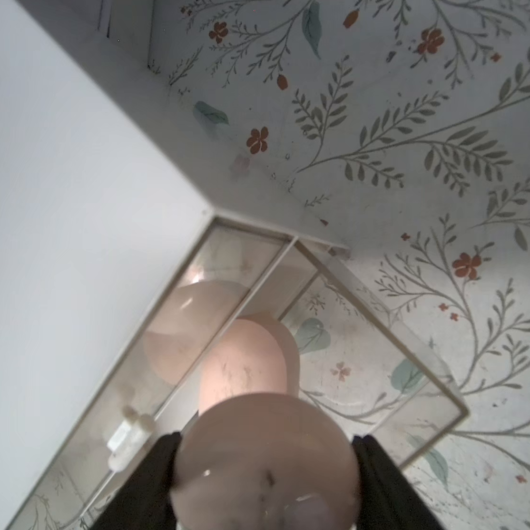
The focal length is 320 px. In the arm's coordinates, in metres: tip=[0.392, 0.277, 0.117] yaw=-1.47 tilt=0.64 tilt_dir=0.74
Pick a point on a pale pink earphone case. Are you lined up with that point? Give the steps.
Pale pink earphone case: pixel (265, 479)
Where the gripper would land if lowered straight down: (272, 452)
Error right in the image ≈ 0.008 m, ignoring height (the point only appears left of the landing spot because of the viewpoint)
Error up in the image ≈ 0.005 m, ignoring height (the point only appears below the landing spot because of the viewpoint)
Image right, in the arm's axes = (cos(yaw), sin(yaw)) = (cos(-1.47), sin(-1.47)) = (0.101, -0.995)
Image up, in the arm's axes = (-sin(yaw), cos(yaw)) = (0.995, 0.101)
Move = error right × image right + error up × image up = 0.008 × (0.101, -0.995) + 0.005 × (0.995, 0.101) = (0.006, -0.007) m
New position = tip + move = (0.392, 0.277) + (0.006, -0.007) = (0.398, 0.270) m
Length of the move = √(0.006² + (-0.007)²) = 0.009 m
Lined up (within 0.02 m)? 0.009 < 0.02, so yes
